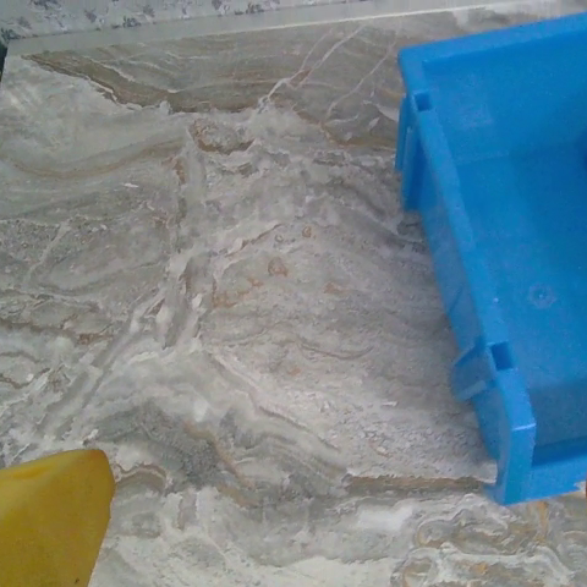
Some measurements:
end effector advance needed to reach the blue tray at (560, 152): 29.7 cm
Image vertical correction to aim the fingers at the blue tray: Up
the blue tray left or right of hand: Right
